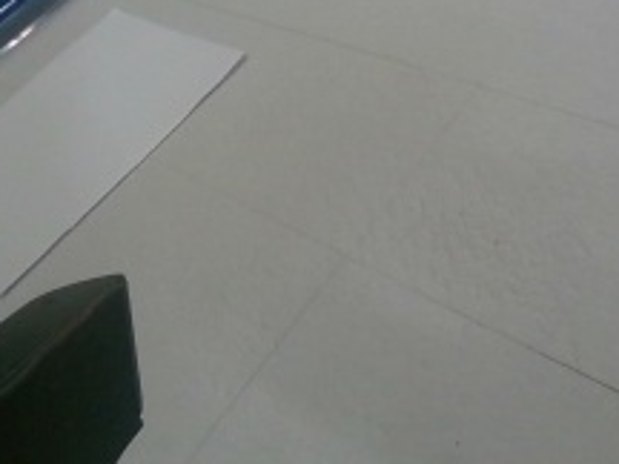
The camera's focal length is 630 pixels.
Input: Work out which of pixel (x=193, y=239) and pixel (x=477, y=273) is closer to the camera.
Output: Checking pixel (x=193, y=239) against pixel (x=477, y=273), the one with less depth is pixel (x=477, y=273).
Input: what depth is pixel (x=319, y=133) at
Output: In this image, the depth of pixel (x=319, y=133) is roughly 26.0 centimetres.
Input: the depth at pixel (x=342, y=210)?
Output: The camera is separated from pixel (x=342, y=210) by 23.3 centimetres.
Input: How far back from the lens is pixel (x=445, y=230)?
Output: The distance between the lens and pixel (x=445, y=230) is 21.4 centimetres.
